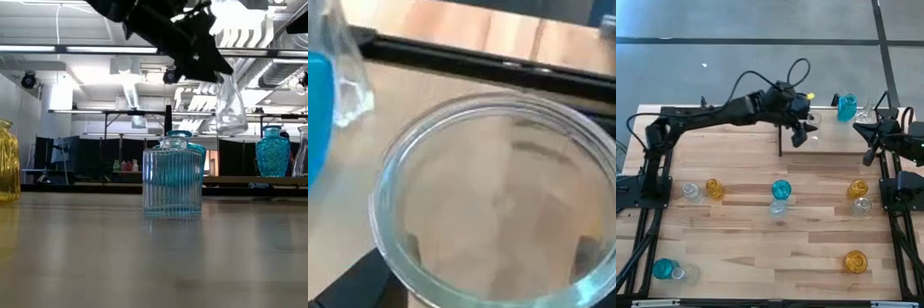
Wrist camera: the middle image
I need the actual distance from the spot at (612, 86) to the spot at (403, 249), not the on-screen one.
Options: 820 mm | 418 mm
418 mm

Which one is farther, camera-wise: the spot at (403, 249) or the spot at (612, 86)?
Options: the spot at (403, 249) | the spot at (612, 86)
the spot at (612, 86)

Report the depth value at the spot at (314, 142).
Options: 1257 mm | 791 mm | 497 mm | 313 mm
313 mm

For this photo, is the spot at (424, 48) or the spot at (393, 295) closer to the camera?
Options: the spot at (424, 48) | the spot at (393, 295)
the spot at (393, 295)

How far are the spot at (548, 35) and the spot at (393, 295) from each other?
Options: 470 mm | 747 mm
470 mm

